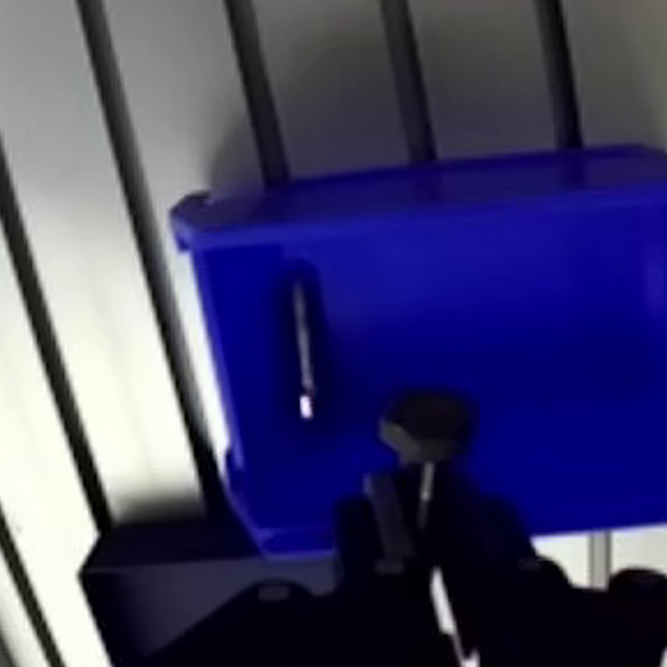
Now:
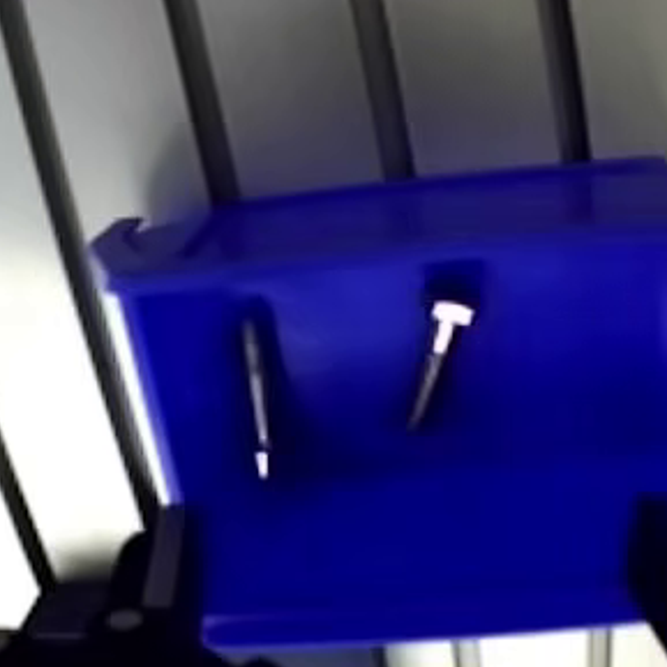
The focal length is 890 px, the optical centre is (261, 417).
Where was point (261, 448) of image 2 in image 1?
[306, 392]
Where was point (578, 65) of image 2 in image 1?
[571, 68]
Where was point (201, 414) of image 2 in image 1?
[257, 360]
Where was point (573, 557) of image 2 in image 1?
[575, 476]
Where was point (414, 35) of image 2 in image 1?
[436, 43]
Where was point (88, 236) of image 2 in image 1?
[160, 212]
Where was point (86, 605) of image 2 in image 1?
[145, 541]
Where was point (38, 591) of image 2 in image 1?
[97, 534]
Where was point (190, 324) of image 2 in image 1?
[249, 282]
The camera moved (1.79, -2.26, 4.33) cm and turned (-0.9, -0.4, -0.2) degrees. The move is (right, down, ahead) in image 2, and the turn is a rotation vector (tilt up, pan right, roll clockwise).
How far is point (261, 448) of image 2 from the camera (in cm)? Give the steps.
In image 1: (306, 392)
Lens distortion: small
Corrected for the turn = (306, 392) rotated by (0.9, 0.4, 0.2) degrees = (312, 378)
Parallax in y = 378 - 448 = -70 px
Pixels from centre = 378 - 417 = -39 px
Depth = (focal length * move down - pixels from centre * move ahead) / parallax = (890 * (-2.26) - (-39) * 4.33) / (-70) = (-2011.4 - (-168.87)) / (-70) = -1842.53 / (-70) = 26.3 cm
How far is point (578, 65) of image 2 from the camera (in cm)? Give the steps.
In image 1: (571, 68)
Lens distortion: too large to triangulate
Depth ~ 21.7 cm
